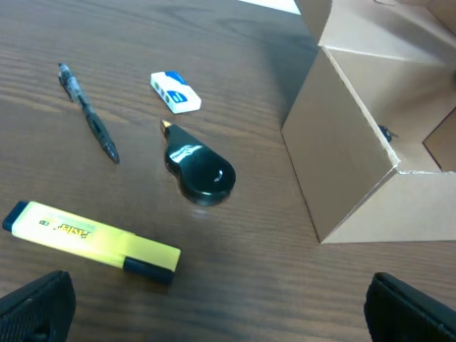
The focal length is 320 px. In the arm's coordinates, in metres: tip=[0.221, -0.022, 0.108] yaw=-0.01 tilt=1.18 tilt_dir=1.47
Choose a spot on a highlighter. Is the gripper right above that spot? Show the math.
Highlighter: pixel (36, 222)
Where the gripper would land: below the picture
Error right in the picture ~ -0.096 m
Error up in the picture ~ 0.075 m
Picture right, in the arm's axes = (cos(yaw), sin(yaw)) = (cos(-0.01), sin(-0.01)) = (1.000, -0.010)
Picture up, in the arm's axes = (-sin(yaw), cos(yaw)) = (0.010, 1.000)
Move = error right * picture right + error up * picture up = -0.096 * (1.000, -0.010) + 0.075 * (0.010, 1.000) = (-0.095, 0.076) m
Target = tip + move = (0.221, -0.022) + (-0.095, 0.076) = (0.126, 0.054) m
Length of the move = sqrt((-0.095)**2 + 0.076**2) = 0.122 m
Lined up (within 0.02 m)? 0.122 >= 0.02, so no
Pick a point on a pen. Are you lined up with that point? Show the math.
Pen: pixel (68, 80)
Where the gripper would land: below the picture
Error right in the picture ~ -0.124 m
Error up in the picture ~ 0.234 m
Picture right, in the arm's axes = (cos(yaw), sin(yaw)) = (cos(-0.01), sin(-0.01)) = (1.000, -0.010)
Picture up, in the arm's axes = (-sin(yaw), cos(yaw)) = (0.010, 1.000)
Move = error right * picture right + error up * picture up = -0.124 * (1.000, -0.010) + 0.234 * (0.010, 1.000) = (-0.122, 0.235) m
Target = tip + move = (0.221, -0.022) + (-0.122, 0.235) = (0.099, 0.213) m
Length of the move = sqrt((-0.122)**2 + 0.235**2) = 0.265 m
Lined up (within 0.02 m)? 0.265 >= 0.02, so no
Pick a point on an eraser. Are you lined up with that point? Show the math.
Eraser: pixel (177, 93)
Where the gripper would land: below the picture
Error right in the picture ~ -0.019 m
Error up in the picture ~ 0.233 m
Picture right, in the arm's axes = (cos(yaw), sin(yaw)) = (cos(-0.01), sin(-0.01)) = (1.000, -0.010)
Picture up, in the arm's axes = (-sin(yaw), cos(yaw)) = (0.010, 1.000)
Move = error right * picture right + error up * picture up = -0.019 * (1.000, -0.010) + 0.233 * (0.010, 1.000) = (-0.017, 0.233) m
Target = tip + move = (0.221, -0.022) + (-0.017, 0.233) = (0.204, 0.211) m
Length of the move = sqrt((-0.017)**2 + 0.233**2) = 0.234 m
Lined up (within 0.02 m)? 0.234 >= 0.02, so no
